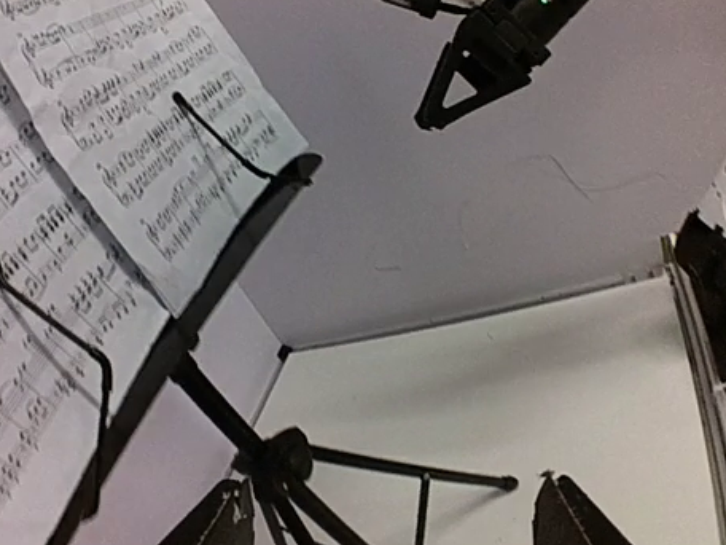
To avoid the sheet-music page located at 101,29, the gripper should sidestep right.
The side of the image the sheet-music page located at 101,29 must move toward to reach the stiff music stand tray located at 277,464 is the right.
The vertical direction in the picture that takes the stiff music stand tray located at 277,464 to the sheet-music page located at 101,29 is up.
